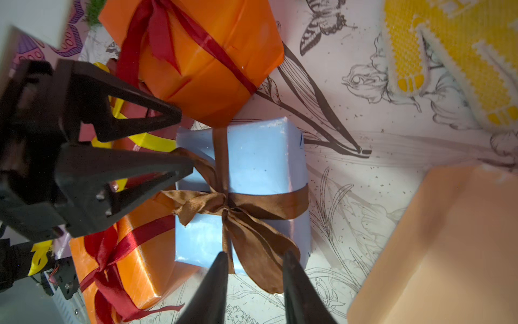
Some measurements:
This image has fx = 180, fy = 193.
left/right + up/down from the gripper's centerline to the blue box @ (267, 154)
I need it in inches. right: 0.4 in, up: 0.8 in
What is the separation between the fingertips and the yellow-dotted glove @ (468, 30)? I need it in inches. 10.8 in
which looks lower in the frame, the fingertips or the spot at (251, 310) the spot at (251, 310)
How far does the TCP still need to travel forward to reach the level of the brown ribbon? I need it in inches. 1.4 in
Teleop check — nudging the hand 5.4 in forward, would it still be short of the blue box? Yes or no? no
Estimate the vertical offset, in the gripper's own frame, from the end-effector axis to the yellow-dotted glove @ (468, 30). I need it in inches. up: 4.4 in
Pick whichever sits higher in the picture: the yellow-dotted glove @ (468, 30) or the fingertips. the yellow-dotted glove @ (468, 30)
